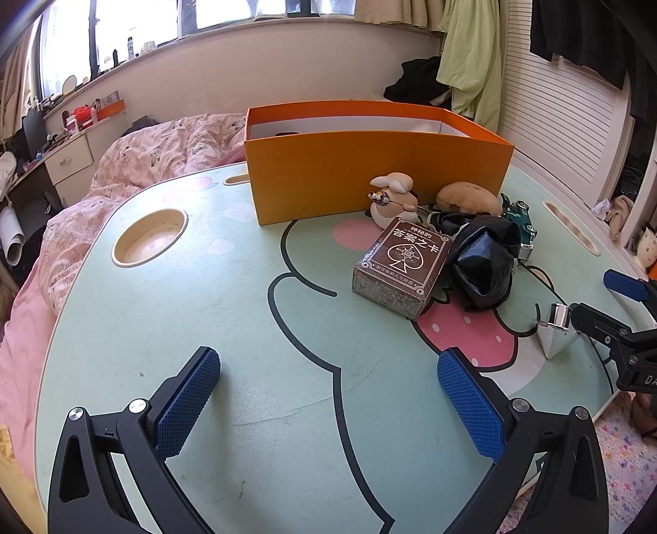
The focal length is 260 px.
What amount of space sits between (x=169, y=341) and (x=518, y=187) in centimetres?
40.7

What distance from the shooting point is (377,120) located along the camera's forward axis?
252 millimetres

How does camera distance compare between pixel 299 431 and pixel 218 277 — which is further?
pixel 218 277

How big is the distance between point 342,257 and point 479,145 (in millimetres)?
152

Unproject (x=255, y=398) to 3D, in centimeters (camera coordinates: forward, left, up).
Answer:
(10.8, 3.5, -6.1)

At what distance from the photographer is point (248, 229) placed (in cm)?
19.3

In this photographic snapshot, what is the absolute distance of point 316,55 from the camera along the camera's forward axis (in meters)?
0.959

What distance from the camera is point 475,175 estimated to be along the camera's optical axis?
19.8 cm

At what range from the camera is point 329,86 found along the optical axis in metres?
1.085

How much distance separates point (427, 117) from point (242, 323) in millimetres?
291

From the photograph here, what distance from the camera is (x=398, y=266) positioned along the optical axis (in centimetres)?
13.6

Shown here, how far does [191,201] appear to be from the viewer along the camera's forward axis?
22.7cm

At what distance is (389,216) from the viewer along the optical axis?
0.177 meters

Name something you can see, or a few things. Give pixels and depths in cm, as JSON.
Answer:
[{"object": "spade emblem", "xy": [398, 267], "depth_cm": 13.5}]

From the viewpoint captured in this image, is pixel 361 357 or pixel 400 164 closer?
pixel 361 357

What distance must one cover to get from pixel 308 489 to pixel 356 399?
48mm

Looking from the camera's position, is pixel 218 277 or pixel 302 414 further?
pixel 218 277

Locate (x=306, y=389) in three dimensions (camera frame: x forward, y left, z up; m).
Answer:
(0.111, 0.010, -0.057)
